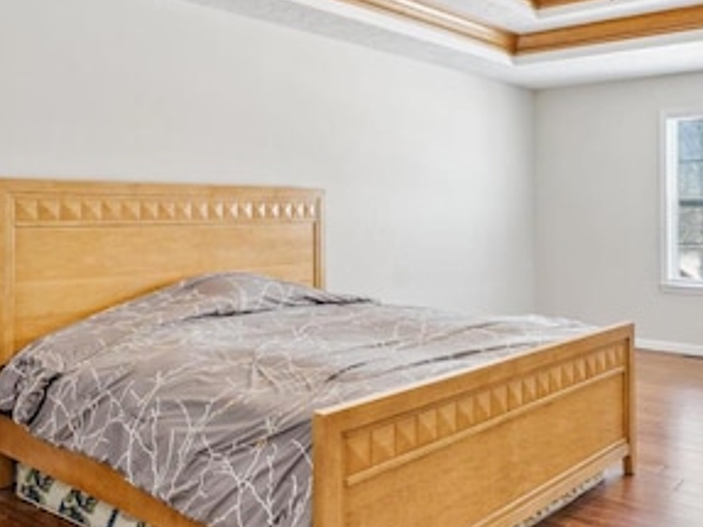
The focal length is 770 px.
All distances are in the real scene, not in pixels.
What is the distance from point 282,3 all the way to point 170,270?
153 centimetres

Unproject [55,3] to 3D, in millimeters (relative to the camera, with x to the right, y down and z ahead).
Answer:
(-1347, -1195, 3525)

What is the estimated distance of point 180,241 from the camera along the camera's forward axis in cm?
398

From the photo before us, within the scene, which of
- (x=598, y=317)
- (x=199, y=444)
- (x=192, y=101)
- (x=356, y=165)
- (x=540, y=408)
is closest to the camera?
(x=199, y=444)

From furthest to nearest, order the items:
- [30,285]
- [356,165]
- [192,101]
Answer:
[356,165] > [192,101] > [30,285]

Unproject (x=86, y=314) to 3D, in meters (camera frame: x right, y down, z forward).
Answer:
(-1.19, 0.22, 3.61)

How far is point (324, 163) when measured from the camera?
4865 mm

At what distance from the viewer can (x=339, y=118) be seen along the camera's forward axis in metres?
4.94

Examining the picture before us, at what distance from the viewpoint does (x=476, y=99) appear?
6.09 meters

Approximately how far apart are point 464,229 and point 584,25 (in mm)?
1806

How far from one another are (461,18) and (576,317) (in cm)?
293

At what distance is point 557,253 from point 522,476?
429 centimetres

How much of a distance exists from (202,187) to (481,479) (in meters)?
2.27

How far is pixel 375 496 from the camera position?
7.00ft

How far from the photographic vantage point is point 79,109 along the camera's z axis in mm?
3636

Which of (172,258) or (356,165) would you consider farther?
(356,165)

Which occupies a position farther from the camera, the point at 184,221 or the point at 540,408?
the point at 184,221

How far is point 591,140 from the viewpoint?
641cm

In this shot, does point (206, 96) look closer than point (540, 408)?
No

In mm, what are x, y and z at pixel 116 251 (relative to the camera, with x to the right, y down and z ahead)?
(-1095, -69, 3700)

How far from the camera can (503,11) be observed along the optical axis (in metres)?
4.81

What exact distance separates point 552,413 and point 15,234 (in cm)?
232

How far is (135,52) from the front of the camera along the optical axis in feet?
12.6
